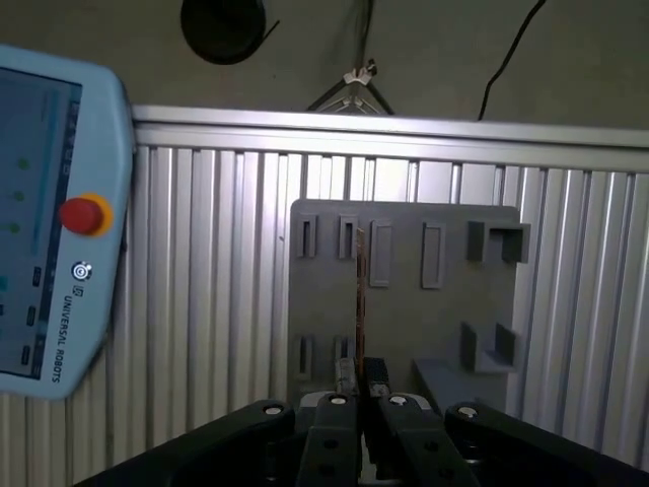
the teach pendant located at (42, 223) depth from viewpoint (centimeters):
34.2
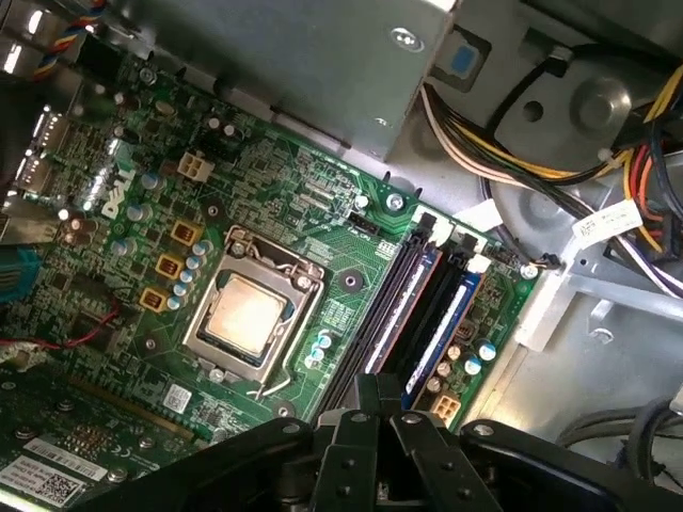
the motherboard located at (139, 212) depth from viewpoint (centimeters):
19.8
